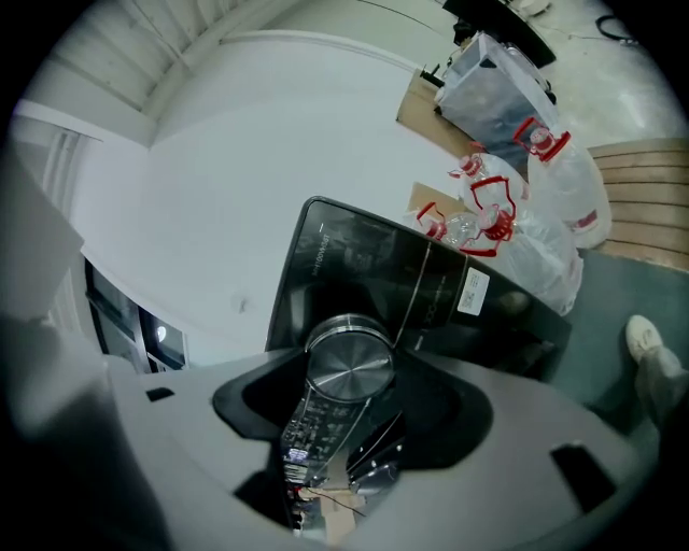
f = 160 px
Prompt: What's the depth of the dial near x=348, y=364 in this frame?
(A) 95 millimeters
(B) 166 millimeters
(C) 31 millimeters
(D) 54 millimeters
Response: A

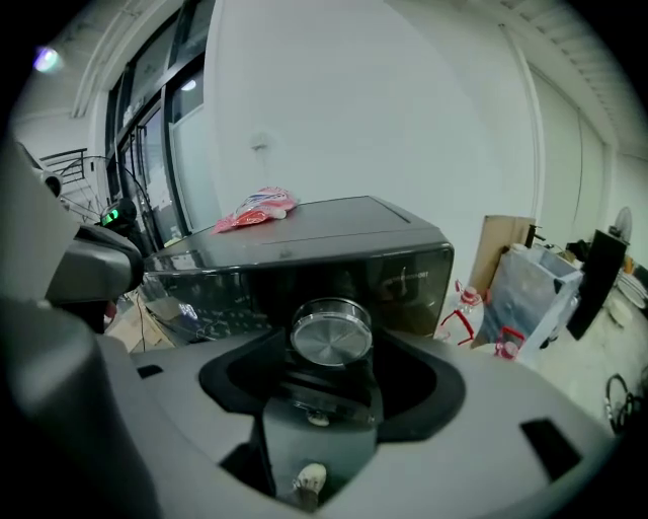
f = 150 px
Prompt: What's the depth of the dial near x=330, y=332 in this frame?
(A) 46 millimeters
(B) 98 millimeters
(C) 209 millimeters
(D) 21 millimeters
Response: B

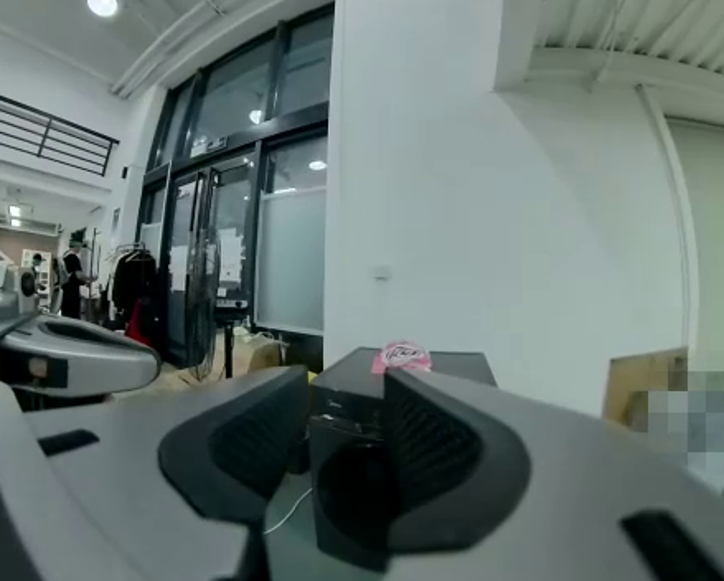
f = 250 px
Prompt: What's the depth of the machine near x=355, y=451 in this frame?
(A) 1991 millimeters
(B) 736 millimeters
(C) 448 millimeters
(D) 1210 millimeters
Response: B

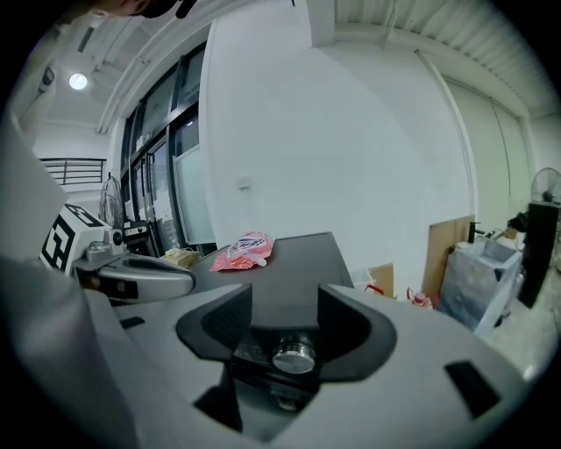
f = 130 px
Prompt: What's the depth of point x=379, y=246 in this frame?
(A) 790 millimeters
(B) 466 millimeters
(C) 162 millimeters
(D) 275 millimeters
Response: A

